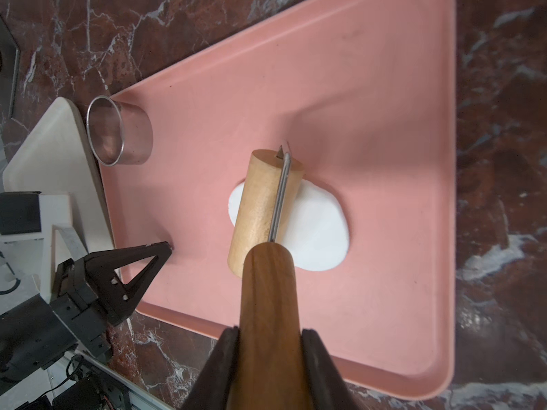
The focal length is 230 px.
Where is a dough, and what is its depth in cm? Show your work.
Position in the image: (315, 240)
Edge pixels: (307, 270), (330, 193)
Apparent size = sqrt((330 - 307)^2 + (270 - 193)^2) = 80 px
True size: about 6.4 cm
Depth = focal length * true size / apparent size = 230 * 6.4 / 80 = 18.4 cm
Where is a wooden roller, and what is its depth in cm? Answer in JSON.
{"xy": [252, 225], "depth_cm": 16.8}
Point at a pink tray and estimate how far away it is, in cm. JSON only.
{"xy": [336, 77], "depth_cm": 16.6}
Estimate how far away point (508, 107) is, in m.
0.130
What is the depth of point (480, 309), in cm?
15.1
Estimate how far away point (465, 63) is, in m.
0.135
